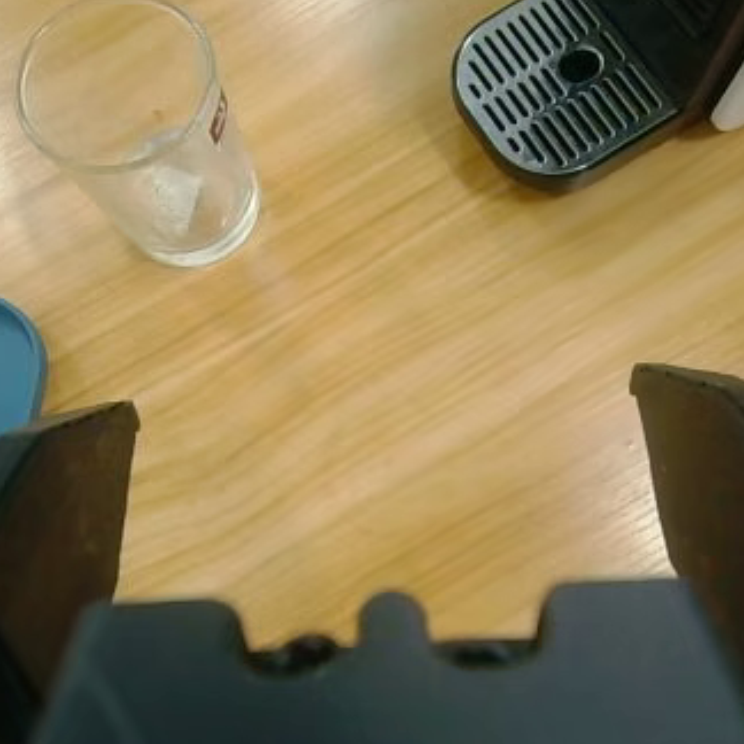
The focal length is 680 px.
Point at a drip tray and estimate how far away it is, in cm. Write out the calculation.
Position in the image: (559, 97)
Opposite edges: (498, 14), (611, 164)
Size in pixels = √((611 - 498)² + (164 - 14)²) = 188 px
Physical size ≈ 8.5 cm
Depth = focal length · physical size / size in pixels = 680 · 8.5 / 188 = 30.7 cm
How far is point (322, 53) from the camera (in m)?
0.329
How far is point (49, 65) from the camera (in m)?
0.250
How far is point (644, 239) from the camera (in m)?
0.306
